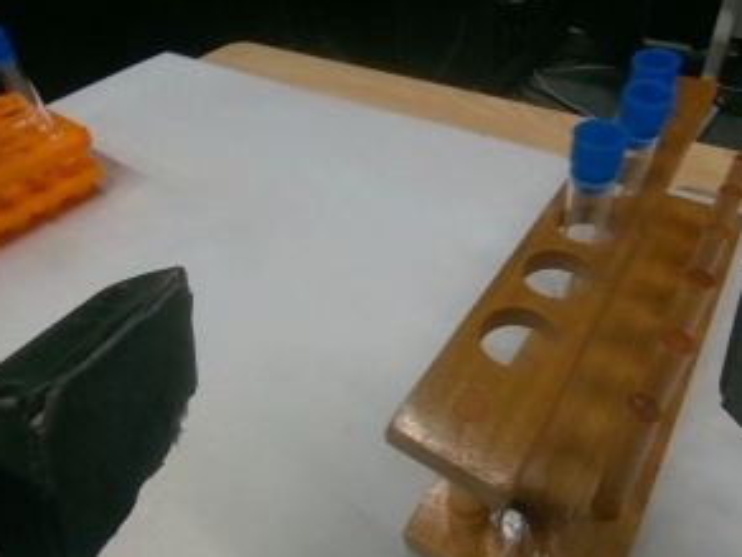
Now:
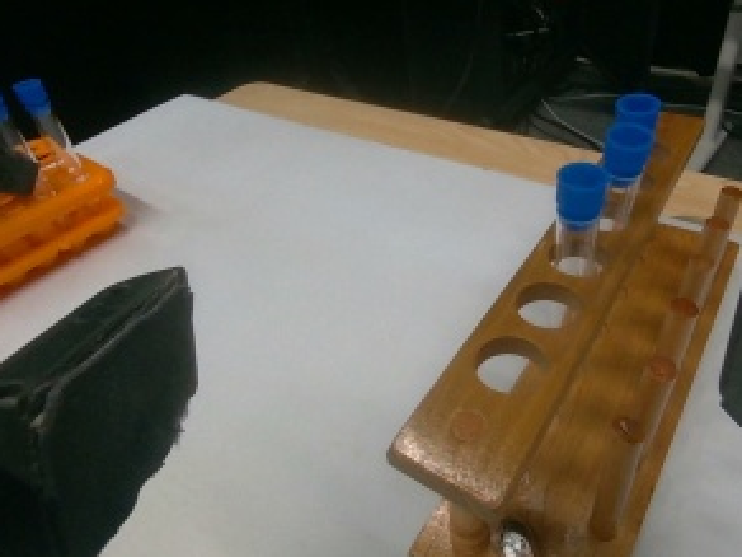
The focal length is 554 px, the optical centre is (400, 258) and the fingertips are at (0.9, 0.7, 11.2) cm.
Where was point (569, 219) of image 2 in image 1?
[583, 181]
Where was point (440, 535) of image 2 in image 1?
[437, 514]
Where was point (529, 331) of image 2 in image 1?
[537, 302]
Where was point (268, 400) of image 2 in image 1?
[257, 376]
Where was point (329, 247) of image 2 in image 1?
[320, 215]
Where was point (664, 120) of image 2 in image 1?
[677, 82]
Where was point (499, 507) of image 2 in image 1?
[509, 490]
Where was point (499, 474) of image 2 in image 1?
[508, 455]
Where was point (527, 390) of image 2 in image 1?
[536, 364]
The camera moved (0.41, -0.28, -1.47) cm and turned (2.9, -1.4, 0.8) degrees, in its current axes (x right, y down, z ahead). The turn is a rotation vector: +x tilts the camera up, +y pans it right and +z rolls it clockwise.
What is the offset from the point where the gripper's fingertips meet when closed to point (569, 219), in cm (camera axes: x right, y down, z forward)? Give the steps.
In image 1: (583, 181)
Lens distortion: small
Corrected for the turn = (583, 181) rotated by (-2.9, 1.4, -0.8) degrees = (596, 206)
Shift in x = 596 − 569 = 27 px
Pixels from centre = 596 − 400 = 196 px
Depth = (focal length × move right − pixels from centre × move ahead) ÷ shift = (554 × 0.41 − 196 × (-1.47)) ÷ 27 = (227.14 − (-288.12)) ÷ 27 = 515.26 ÷ 27 = 19.1 cm
Right of the camera = (x − centre x) × depth ÷ focal length = (569 − 400) × 19.1 ÷ 554 = 5.8 cm
Down from the camera = (y − centre y) × depth ÷ focal length = (219 − 258) × 19.1 ÷ 554 = -1.3 cm
Offset = (right, down, depth) − fingertips = (5.8, -1.3, 19.1) − (0.9, 0.7, 11.2) = (4.9, -2.0, 7.9) cm
Between the fingers? no
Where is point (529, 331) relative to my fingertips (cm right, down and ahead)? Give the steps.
In image 1: (537, 302)
Lens distortion: small
Corrected for the turn = (537, 302) rotated by (-2.9, 1.4, -0.8) degrees = (553, 329)
Shift in x = 553 − 529 = 24 px
Pixels from centre = 553 − 400 = 153 px
Depth = (focal length × move right − pixels from centre × move ahead) ÷ shift = (554 × 0.41 − 153 × (-1.47)) ÷ 24 = (227.14 − (-224.91)) ÷ 24 = 452.05 ÷ 24 = 18.8 cm
Right of the camera = (x − centre x) × depth ÷ focal length = (529 − 400) × 18.8 ÷ 554 = 4.4 cm
Down from the camera = (y − centre y) × depth ÷ focal length = (331 − 258) × 18.8 ÷ 554 = 2.5 cm
Offset = (right, down, depth) − fingertips = (4.4, 2.5, 18.8) − (0.9, 0.7, 11.2) = (3.5, 1.8, 7.6) cm
Between the fingers? no
